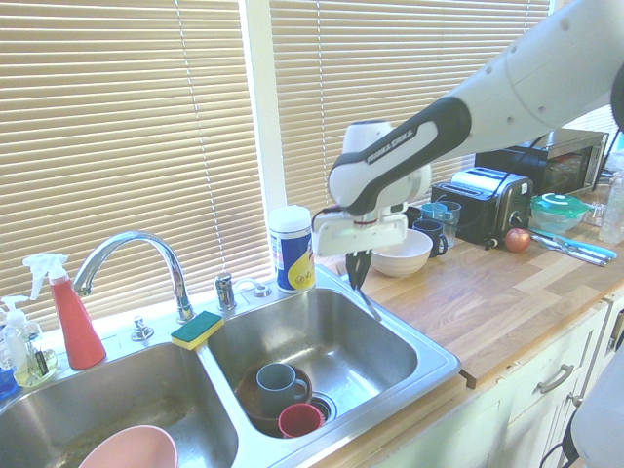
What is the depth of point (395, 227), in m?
0.780
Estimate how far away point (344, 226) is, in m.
0.737
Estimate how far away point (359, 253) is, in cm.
79.7
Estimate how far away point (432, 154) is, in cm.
46.7
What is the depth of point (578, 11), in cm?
35.1
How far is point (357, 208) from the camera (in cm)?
57.4
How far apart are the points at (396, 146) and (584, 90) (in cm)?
20.2
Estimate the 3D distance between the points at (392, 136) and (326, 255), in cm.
31.2
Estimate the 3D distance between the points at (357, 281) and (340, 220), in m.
0.155
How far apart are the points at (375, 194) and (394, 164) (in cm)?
5.7
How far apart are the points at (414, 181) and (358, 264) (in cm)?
24.8
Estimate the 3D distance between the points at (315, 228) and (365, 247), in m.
0.115
